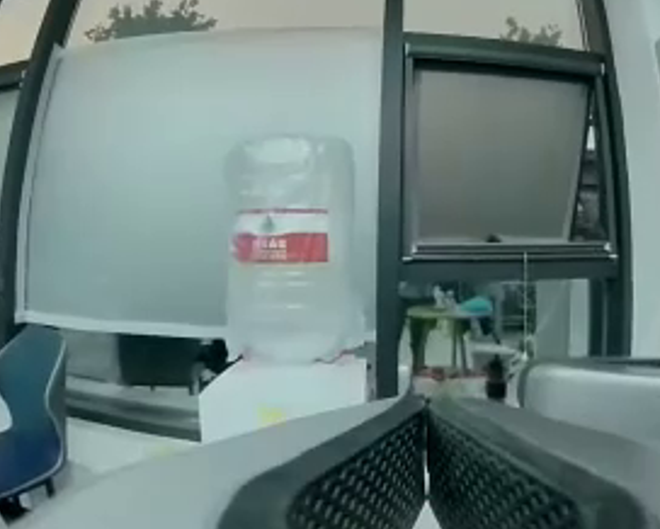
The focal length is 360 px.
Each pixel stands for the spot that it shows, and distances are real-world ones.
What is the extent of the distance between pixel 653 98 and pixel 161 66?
194.4 centimetres

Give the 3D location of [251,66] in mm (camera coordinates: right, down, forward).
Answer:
(-342, -776, 1365)

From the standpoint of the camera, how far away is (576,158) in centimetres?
122.2

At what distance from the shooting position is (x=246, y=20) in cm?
138.0

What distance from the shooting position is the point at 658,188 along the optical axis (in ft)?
2.887

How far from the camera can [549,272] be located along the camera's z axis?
3.757 ft

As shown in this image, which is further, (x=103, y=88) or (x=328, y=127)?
(x=103, y=88)

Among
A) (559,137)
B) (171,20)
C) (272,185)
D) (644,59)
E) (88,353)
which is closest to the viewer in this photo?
(272,185)

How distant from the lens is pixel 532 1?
1.187 m

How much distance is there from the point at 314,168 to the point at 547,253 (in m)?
0.929

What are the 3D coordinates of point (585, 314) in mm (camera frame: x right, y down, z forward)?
(1075, 244, 1328)

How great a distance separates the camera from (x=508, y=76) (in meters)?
1.202

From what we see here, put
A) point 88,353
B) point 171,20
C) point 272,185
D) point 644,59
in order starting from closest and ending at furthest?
point 272,185
point 644,59
point 171,20
point 88,353

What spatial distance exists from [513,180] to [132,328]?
1.639 m

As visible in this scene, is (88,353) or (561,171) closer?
(561,171)

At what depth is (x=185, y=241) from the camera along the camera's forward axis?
143.1 cm

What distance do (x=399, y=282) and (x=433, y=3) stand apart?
3.803 ft

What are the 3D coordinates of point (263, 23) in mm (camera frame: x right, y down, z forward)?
(-319, -992, 1367)

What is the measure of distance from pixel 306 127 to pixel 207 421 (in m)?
1.040

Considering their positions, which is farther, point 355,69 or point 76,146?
point 76,146

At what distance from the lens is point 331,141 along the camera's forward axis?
699 mm

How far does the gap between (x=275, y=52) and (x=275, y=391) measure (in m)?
1.274

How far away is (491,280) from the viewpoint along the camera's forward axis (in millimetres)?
1180
